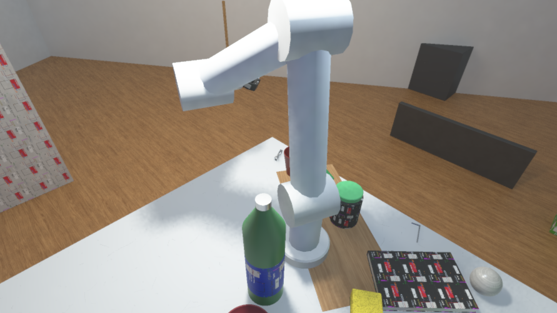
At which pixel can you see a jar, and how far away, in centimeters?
(348, 205), 83.1 centimeters

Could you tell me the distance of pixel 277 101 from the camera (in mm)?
2870

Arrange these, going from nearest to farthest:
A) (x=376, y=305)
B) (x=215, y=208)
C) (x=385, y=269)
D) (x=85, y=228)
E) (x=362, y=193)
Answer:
(x=376, y=305)
(x=385, y=269)
(x=362, y=193)
(x=215, y=208)
(x=85, y=228)

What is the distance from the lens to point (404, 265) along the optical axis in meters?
0.782

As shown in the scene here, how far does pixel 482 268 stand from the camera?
2.398 feet

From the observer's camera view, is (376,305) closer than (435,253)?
Yes

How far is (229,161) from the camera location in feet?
3.747

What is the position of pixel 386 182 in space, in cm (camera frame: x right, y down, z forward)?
(70.5, 16.8, 199.6)

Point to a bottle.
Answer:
[264, 252]

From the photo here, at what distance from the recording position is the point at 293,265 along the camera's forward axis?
0.790 metres

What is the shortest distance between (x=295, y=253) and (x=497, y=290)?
473 millimetres

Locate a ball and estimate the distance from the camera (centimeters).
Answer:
(486,281), 70.9 centimeters

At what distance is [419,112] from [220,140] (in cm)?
147.1

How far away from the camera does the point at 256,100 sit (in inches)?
113.59

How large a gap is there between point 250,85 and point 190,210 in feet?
1.396

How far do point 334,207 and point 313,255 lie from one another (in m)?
0.166

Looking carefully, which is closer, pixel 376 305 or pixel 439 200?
pixel 376 305

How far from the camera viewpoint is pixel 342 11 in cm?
50.5

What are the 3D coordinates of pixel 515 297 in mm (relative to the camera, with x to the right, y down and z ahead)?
(575, 343, 739)

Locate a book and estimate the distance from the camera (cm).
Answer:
(420, 282), 74.7 cm

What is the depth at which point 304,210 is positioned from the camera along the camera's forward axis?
0.673 m
